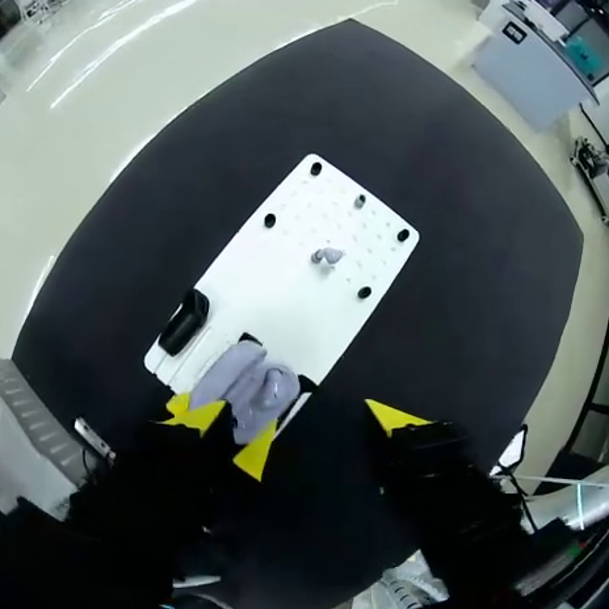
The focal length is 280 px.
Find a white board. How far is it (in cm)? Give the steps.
Location: (264, 288)
Edges: (222, 251), (344, 350)
Span in the image = √((344 − 222)² + (350 − 251)²) = 157 px
True span ≈ 15.8 cm
Distance from the camera = focal length × true span ÷ span in the image = 280 × 15.8 ÷ 157 = 28.2 cm
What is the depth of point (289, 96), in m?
0.294
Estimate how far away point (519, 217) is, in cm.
32.8
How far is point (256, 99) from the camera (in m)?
0.289
